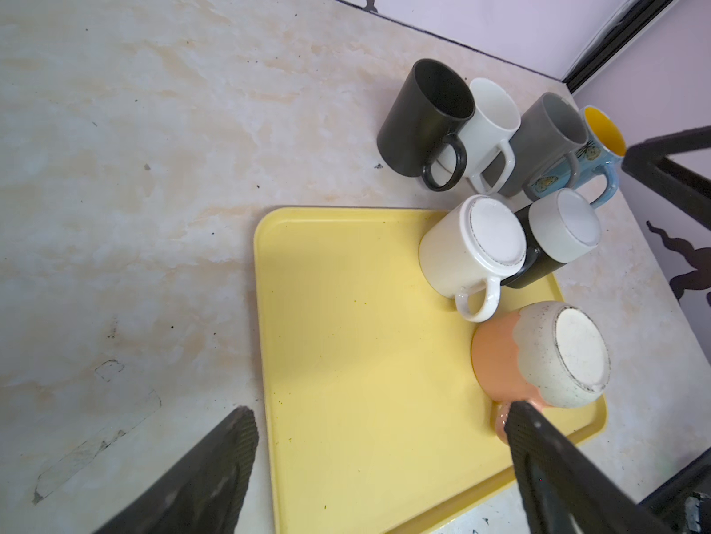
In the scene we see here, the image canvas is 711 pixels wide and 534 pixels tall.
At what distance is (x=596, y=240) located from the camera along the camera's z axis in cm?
29.4

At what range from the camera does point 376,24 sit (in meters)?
0.473

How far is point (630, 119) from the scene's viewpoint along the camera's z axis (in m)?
0.607

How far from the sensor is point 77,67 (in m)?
0.285

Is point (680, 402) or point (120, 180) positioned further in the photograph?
point (680, 402)

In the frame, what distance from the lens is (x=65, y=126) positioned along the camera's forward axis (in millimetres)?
266

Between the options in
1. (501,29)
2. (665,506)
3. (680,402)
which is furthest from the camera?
(501,29)

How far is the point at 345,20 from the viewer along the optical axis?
0.448 metres

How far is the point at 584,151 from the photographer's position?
0.374m

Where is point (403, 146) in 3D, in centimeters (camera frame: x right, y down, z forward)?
(5.8, -13.3, 34.2)

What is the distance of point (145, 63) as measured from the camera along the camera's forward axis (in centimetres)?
30.9

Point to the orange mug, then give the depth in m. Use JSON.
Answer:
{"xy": [498, 365], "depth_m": 0.281}

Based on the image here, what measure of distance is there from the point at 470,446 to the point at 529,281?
0.193m

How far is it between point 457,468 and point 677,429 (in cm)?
37.8

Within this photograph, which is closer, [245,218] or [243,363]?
[243,363]

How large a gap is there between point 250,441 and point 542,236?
32.4 cm

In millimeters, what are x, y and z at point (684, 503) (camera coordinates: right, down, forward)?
(393, 264, 334)

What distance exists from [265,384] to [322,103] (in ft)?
1.010
